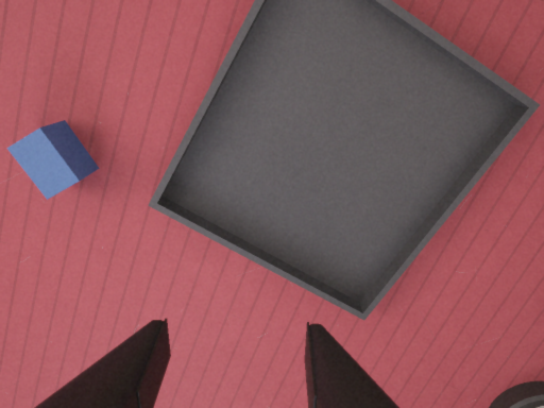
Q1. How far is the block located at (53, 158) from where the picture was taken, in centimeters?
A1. approximately 29.2 centimeters

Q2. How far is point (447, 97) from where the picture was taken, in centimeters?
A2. approximately 30.5 centimeters

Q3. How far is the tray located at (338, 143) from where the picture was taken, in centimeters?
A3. approximately 31.8 centimeters

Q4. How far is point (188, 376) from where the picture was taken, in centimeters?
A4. approximately 40.6 centimeters

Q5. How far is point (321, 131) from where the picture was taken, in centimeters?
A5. approximately 31.5 centimeters

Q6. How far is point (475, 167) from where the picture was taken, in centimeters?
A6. approximately 31.2 centimeters

